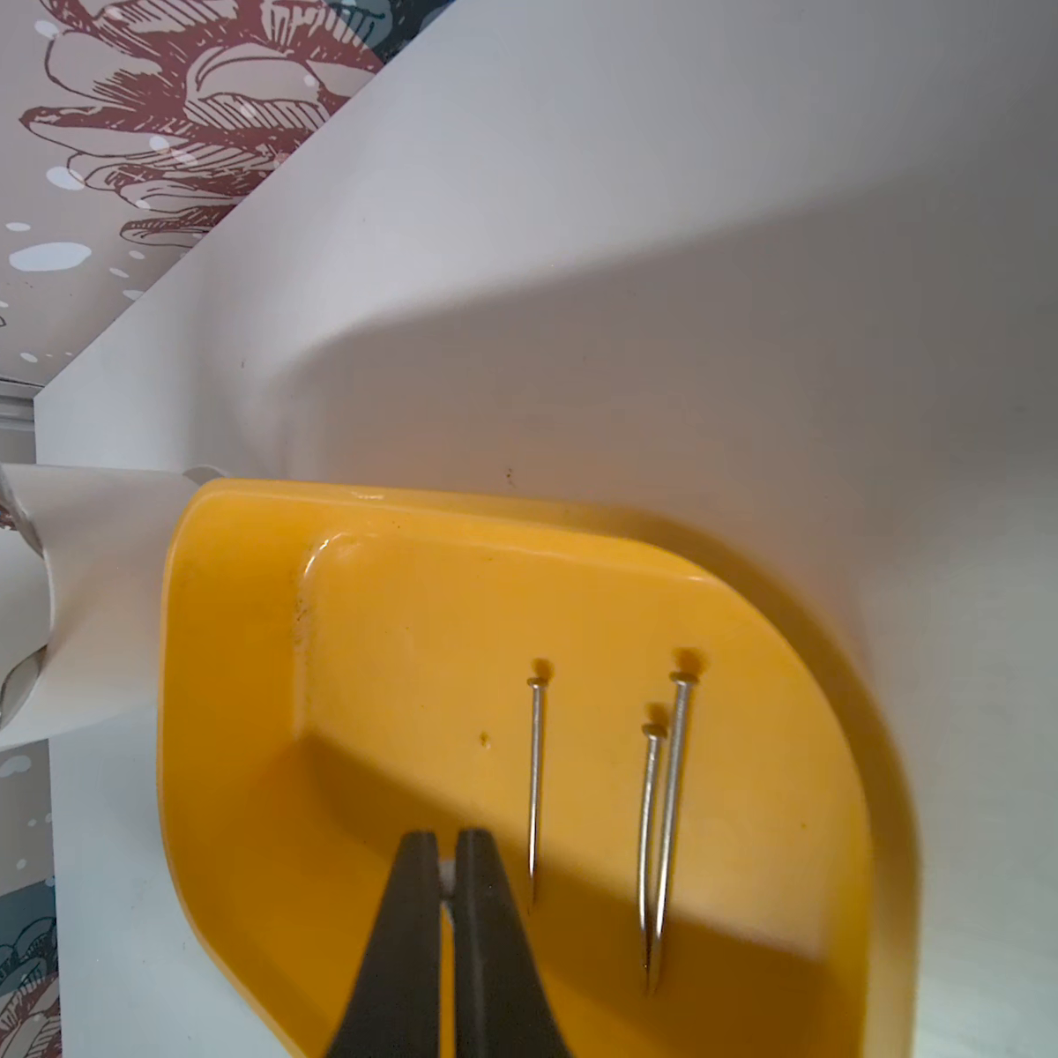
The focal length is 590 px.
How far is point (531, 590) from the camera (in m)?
0.20
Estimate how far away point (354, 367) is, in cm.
26.1
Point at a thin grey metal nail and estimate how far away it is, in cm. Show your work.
Location: (685, 681)
Endpoints: (660, 972), (684, 674)
Span in pixels = sqrt((684 - 660)**2 + (972 - 674)**2) = 299 px
True span ~ 8.3 cm
Distance from the camera = focal length * true span / span in pixels = 590 * 8.3 / 299 = 16.4 cm
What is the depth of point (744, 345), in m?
0.16
